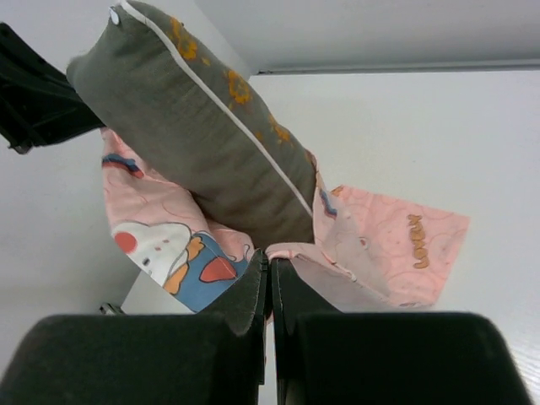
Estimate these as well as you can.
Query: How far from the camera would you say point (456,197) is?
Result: 18.9 in.
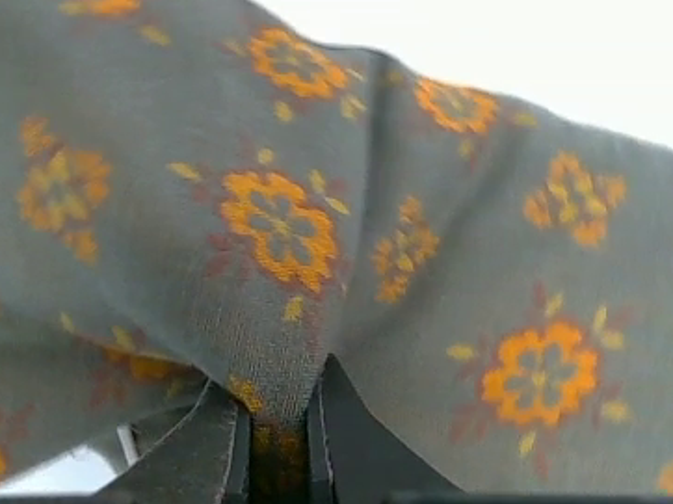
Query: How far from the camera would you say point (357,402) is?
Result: 4.5 in.
